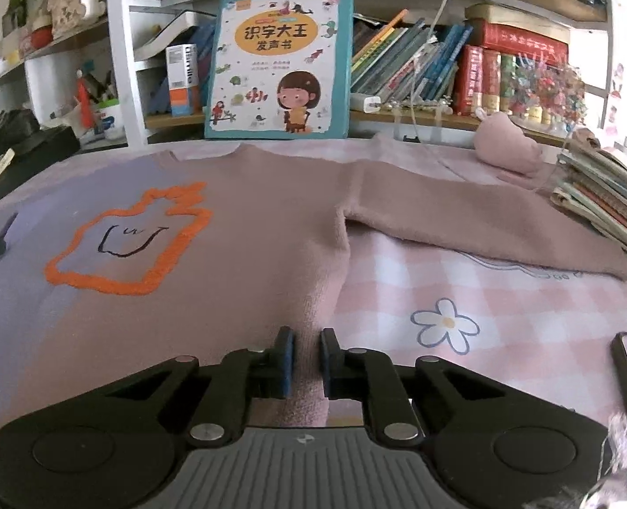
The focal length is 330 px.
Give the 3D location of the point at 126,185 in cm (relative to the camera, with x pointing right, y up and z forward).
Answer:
(-21.1, 7.9, 32.7)

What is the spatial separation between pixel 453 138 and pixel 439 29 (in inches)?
9.31

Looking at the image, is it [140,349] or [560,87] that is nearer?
[140,349]

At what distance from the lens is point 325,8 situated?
438 mm

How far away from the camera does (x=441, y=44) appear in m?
0.482

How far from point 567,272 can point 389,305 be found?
16.8cm

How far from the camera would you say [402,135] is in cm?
51.4

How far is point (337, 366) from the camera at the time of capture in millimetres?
96

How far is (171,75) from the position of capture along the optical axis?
51.4cm

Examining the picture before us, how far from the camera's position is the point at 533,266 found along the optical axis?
0.225m

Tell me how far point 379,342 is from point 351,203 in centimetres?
12.3

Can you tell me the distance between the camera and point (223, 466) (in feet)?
0.149

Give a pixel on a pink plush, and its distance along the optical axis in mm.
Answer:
[509, 147], 386 mm

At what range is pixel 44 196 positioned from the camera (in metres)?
0.338

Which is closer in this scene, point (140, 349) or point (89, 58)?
point (140, 349)

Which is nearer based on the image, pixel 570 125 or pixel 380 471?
pixel 380 471

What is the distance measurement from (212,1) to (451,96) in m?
0.595

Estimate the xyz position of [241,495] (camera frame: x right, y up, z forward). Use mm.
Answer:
(-11, -36, 39)
